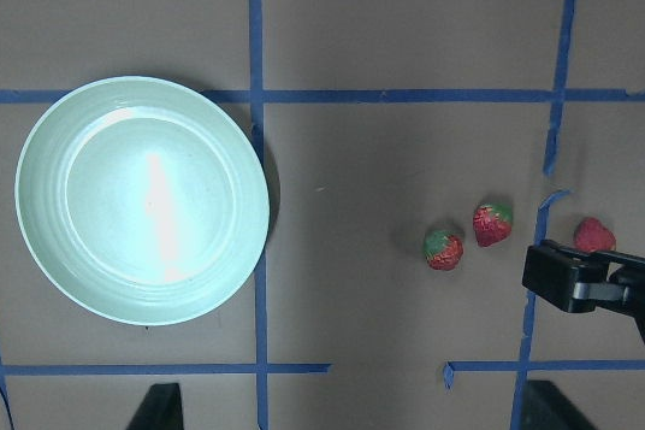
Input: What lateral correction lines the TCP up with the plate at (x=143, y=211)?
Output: left: 154 mm
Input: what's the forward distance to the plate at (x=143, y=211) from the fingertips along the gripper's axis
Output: 308 mm
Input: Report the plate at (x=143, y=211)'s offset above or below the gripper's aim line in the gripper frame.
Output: up: 13 mm
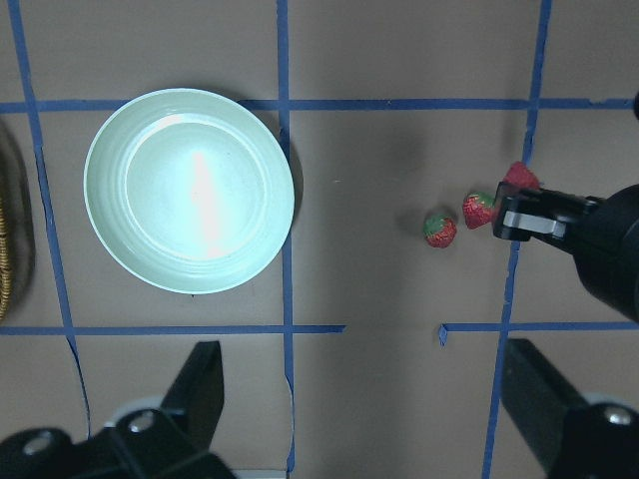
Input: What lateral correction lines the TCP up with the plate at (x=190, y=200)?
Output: left: 155 mm
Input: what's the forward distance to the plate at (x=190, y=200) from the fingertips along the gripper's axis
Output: 309 mm
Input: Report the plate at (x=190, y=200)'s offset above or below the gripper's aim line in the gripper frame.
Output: up: 12 mm
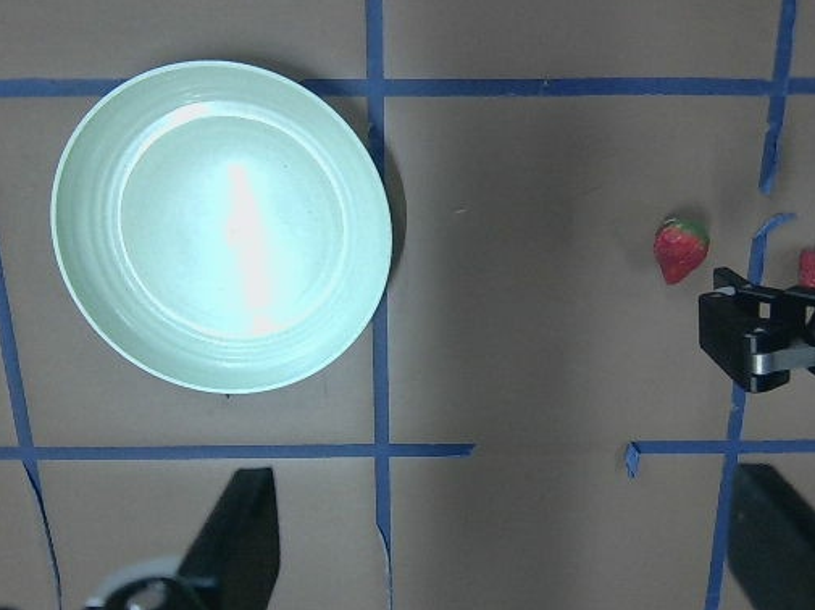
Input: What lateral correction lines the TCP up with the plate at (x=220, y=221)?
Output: left: 156 mm
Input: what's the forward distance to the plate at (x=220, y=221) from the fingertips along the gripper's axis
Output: 307 mm
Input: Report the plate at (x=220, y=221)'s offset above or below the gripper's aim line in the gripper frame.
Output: up: 23 mm
